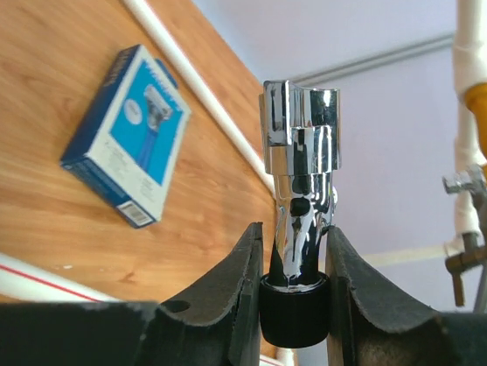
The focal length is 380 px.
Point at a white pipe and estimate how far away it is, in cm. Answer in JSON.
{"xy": [238, 139], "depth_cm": 70.4}
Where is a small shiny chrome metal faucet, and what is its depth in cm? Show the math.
Pixel: (300, 109)
Endpoints: (299, 87), (300, 346)
Apparent size = sqrt((300 - 299)**2 + (346 - 87)**2) = 259 px
Real size ~ 7.7 cm
Depth = focal length * real size / apparent size = 380 * 7.7 / 259 = 11.3 cm
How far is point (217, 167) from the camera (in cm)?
65.1
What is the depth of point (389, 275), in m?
0.865
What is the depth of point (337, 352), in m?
0.101
